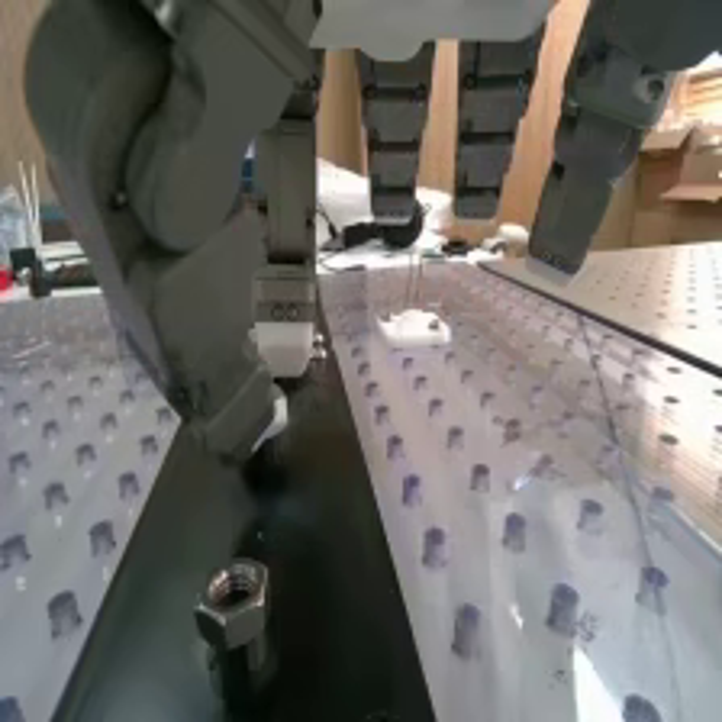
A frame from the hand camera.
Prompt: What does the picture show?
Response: A grey robotic hand hovers over a workbench with perforated clear panels and a black strip, where a shiny metal nut sits in the foreground.

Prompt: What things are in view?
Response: In view are grey robot fingers, a metal hex nut, a black strip, clear panels with holes, a small white object, and cardboard boxes in the background.

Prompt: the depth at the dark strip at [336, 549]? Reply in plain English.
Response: Estimated at 11.3 cm.

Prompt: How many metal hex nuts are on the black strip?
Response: Just one.

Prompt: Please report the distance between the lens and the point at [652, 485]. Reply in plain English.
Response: Looks like 14.3 cm.

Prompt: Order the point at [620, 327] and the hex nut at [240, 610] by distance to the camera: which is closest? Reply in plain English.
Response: The closer one is the hex nut at [240, 610].

